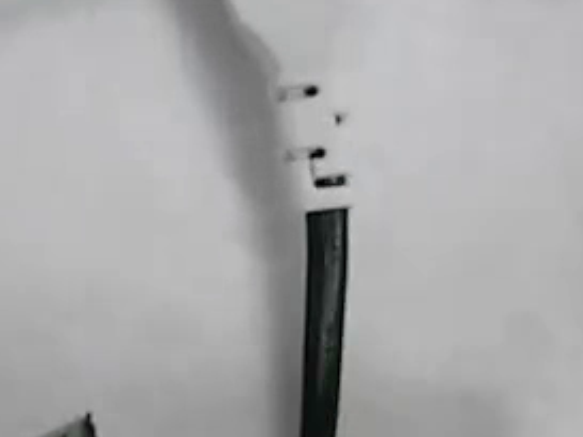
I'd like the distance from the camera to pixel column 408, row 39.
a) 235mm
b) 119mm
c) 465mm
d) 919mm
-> b) 119mm
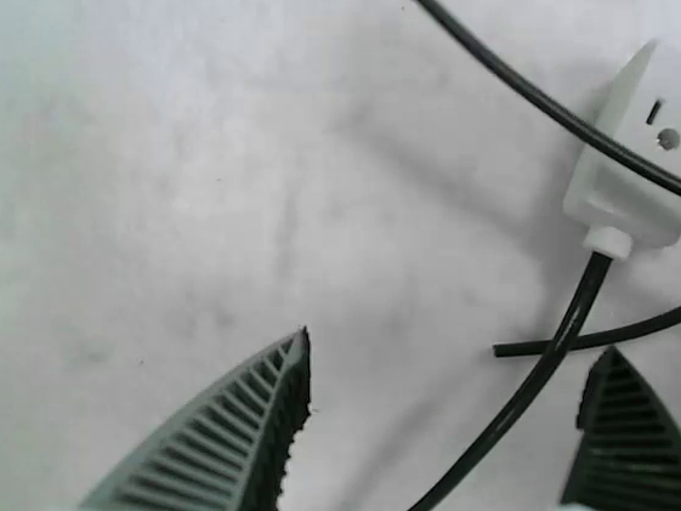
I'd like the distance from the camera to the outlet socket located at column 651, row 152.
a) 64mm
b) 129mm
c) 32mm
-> b) 129mm
